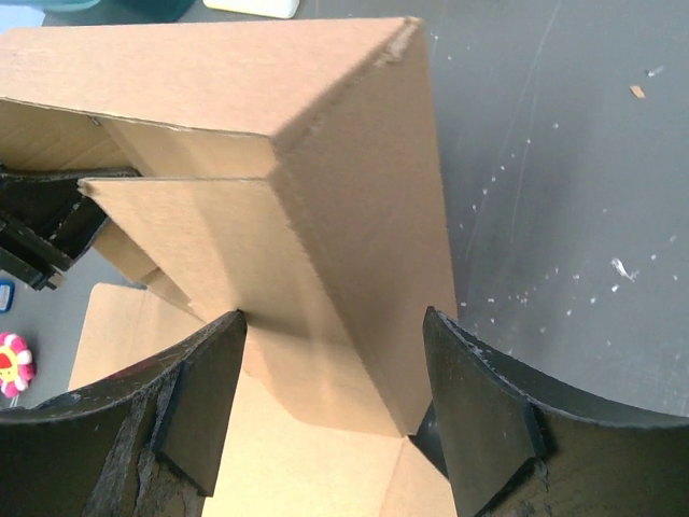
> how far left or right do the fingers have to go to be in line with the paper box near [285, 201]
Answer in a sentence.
The TCP must translate sideways to align with the paper box near [285, 201], by 0.9 cm to the left.
